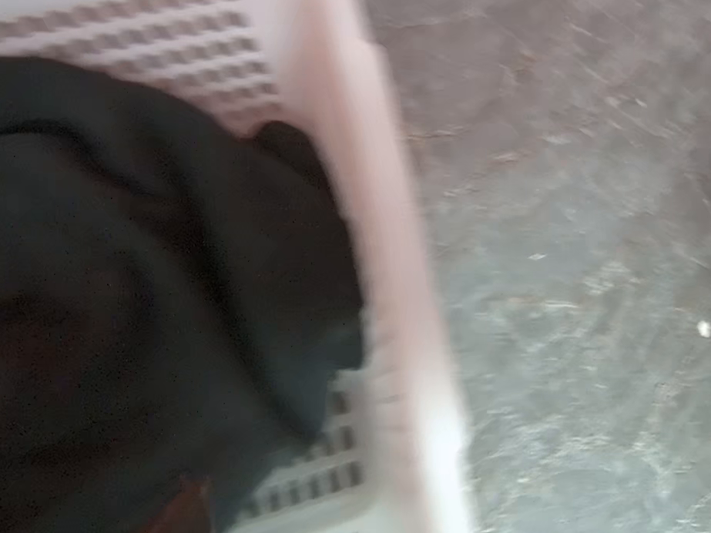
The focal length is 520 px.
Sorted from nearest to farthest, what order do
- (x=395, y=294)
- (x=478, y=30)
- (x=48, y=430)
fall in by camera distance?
(x=395, y=294) → (x=48, y=430) → (x=478, y=30)

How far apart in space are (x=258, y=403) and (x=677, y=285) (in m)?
0.221

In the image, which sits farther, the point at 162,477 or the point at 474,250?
the point at 474,250

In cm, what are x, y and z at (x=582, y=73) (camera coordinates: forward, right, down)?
(29.2, 14.0, -11.1)

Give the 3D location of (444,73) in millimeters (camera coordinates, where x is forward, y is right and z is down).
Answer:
(306, 55, -111)

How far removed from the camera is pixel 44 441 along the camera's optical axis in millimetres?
217

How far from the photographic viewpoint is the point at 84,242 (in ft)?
0.771

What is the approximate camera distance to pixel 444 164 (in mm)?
296

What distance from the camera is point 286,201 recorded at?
0.771ft

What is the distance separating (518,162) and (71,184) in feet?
0.702

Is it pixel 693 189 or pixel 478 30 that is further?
pixel 478 30

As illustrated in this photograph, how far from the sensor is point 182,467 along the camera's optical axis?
0.699ft

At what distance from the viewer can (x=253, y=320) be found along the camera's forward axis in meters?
0.221

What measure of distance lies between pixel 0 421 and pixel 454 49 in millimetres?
267

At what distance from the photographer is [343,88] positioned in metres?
0.216

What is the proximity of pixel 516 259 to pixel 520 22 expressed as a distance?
144 millimetres

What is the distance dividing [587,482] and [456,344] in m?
0.092

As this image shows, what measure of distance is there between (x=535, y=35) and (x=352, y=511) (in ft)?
0.893

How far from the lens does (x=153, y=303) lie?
0.226 meters

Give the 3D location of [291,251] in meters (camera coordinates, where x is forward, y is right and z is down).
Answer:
(0.227, -0.024, -0.007)

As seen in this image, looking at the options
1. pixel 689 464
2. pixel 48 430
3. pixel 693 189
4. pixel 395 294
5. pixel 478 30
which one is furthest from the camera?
pixel 478 30

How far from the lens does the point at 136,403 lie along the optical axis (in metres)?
0.217
